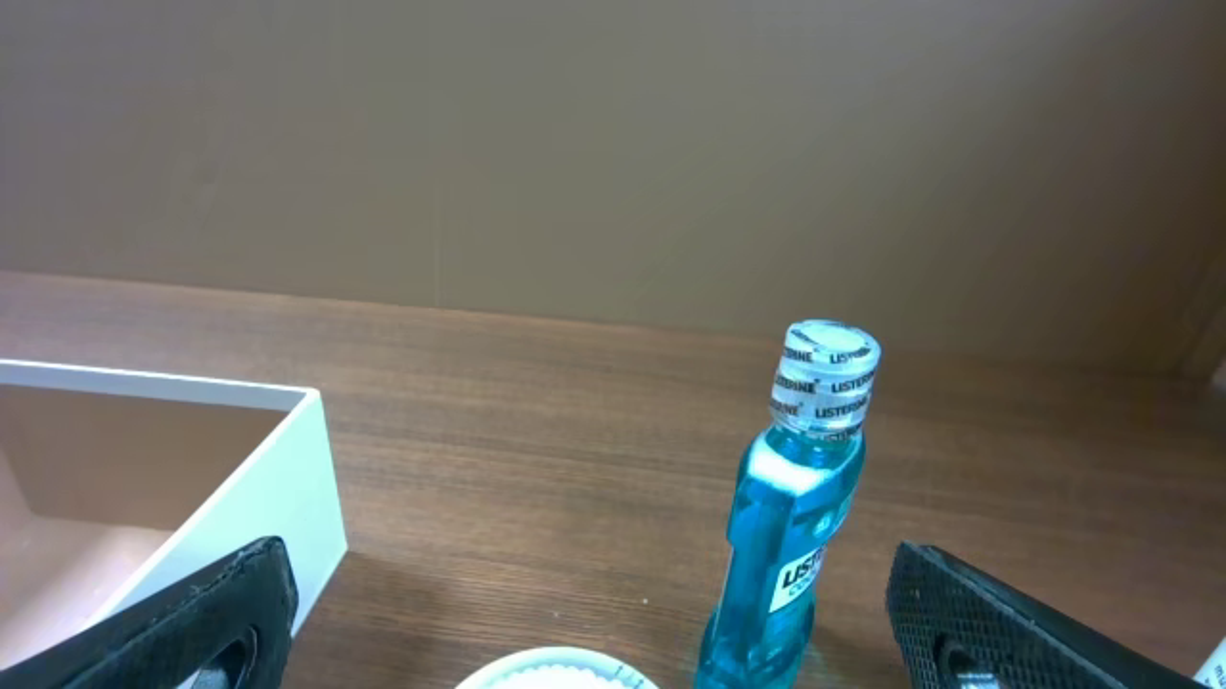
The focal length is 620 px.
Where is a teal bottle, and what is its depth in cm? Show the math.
Pixel: (801, 462)
Edges: (734, 495), (840, 528)
Apparent size = sqrt((840 - 734)^2 + (528 - 495)^2) = 111 px
Actual size: about 4.0 cm
Distance = focal length * actual size / apparent size = 620 * 4.0 / 111 = 22.3 cm
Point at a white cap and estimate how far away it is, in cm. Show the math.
Pixel: (832, 353)
Edges: (811, 432), (838, 324)
Apparent size = sqrt((838 - 811)^2 + (432 - 324)^2) = 111 px
Actual size: about 3.8 cm
Distance = focal length * actual size / apparent size = 620 * 3.8 / 111 = 21.2 cm
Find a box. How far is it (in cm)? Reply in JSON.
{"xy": [163, 467], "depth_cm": 32.3}
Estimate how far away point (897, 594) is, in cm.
9.5
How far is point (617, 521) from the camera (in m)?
0.373
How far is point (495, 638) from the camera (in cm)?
29.5
